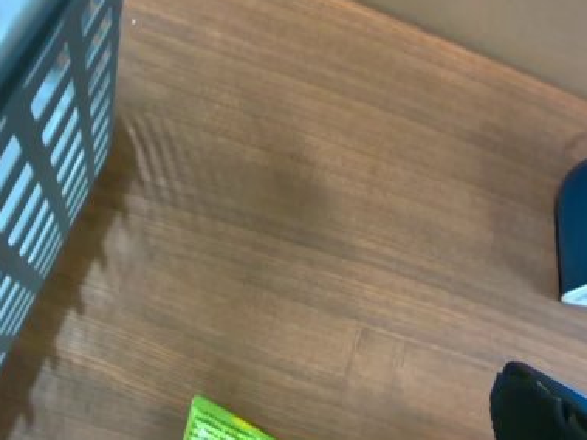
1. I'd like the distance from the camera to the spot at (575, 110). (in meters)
0.497 meters
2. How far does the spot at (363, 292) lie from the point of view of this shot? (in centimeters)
39.4 centimeters
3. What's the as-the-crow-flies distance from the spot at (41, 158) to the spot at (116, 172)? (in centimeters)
19.0 centimeters
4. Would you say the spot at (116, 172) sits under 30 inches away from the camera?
yes
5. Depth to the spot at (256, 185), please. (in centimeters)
39.6 centimeters
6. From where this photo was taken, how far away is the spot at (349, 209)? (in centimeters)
41.0 centimeters
